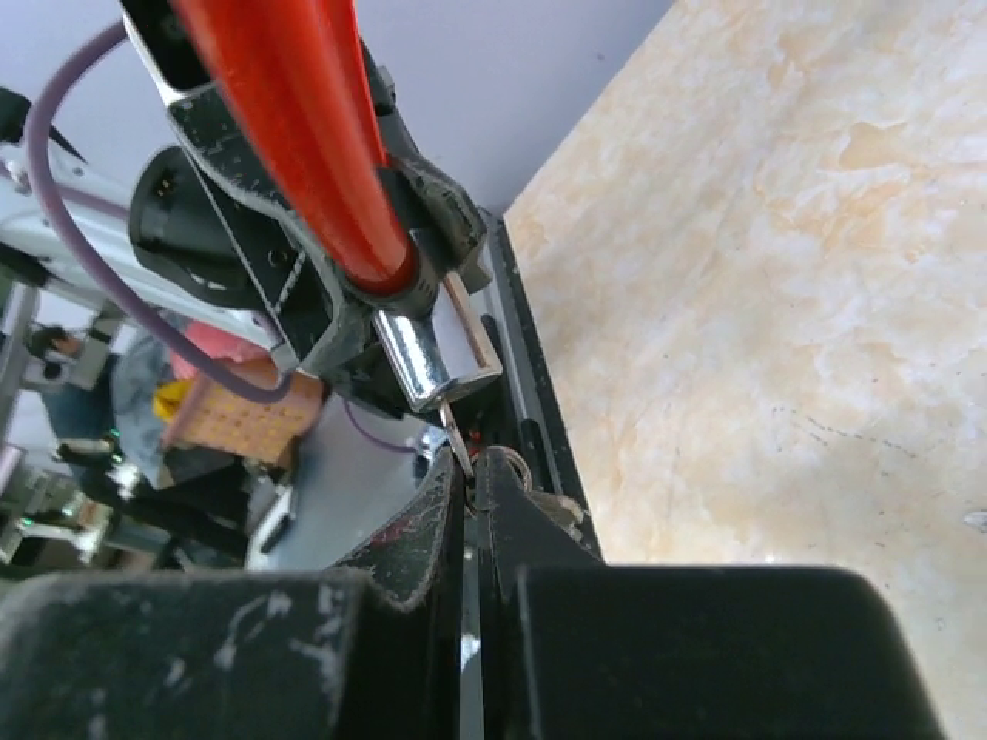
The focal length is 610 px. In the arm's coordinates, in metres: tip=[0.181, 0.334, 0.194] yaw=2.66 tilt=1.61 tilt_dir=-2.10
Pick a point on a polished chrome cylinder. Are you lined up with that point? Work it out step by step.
Polished chrome cylinder: at (443, 358)
Spot straight below the gripper: (831, 632)
Gap right in the picture ≈ 0.011 m (measured parallel to the ground, though from here the point appears left of the landing spot)
Gap up in the picture ≈ 0.014 m
Picture right, in the arm's axes = (cos(yaw), sin(yaw)) = (cos(2.66), sin(2.66)) = (-0.886, 0.463)
Picture up, in the arm's axes = (-sin(yaw), cos(yaw)) = (-0.463, -0.886)
Move = gap right · picture right + gap up · picture up = 0.011 · (-0.886, 0.463) + 0.014 · (-0.463, -0.886) = (-0.016, -0.007) m
Goal = tip + move = (0.181, 0.334) + (-0.016, -0.007) = (0.165, 0.327) m
Distance to move = √((-0.016)² + (-0.007)²) = 0.017 m
Lined up (within 0.02 m)? 0.017 < 0.02, so yes
